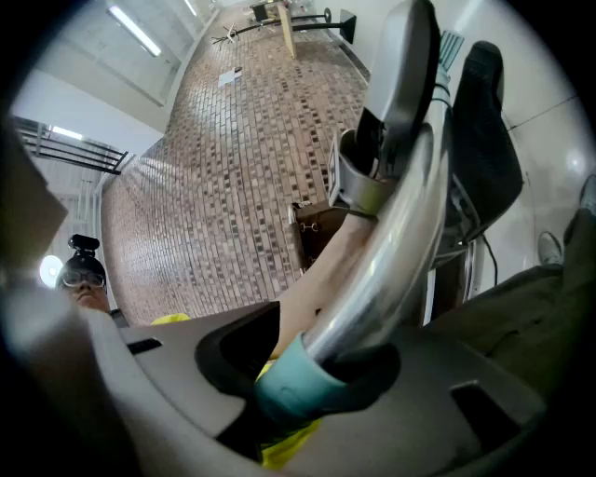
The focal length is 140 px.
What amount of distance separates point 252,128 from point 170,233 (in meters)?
1.228

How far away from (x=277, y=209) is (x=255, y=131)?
2.256 ft

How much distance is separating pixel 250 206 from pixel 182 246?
0.781m

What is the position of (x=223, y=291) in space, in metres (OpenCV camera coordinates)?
(-0.642, 0.458, 1.054)

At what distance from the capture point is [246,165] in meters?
0.980

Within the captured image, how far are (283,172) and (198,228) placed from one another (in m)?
0.842

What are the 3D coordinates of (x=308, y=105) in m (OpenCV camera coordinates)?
(0.075, -1.080, 0.911)

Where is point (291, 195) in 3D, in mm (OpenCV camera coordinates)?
(-53, -291, 962)

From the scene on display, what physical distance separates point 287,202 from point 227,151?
69.3cm

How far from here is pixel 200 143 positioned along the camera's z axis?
1011 mm

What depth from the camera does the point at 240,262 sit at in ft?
3.353

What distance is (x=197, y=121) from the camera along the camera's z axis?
1006 mm

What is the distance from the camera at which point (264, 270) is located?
100.9 centimetres

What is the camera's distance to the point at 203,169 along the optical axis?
3.336 ft

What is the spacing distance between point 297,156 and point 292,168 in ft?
0.332

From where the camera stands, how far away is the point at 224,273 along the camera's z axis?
104.2 centimetres

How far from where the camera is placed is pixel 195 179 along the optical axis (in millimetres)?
1029

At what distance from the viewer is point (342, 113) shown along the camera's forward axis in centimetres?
89.0
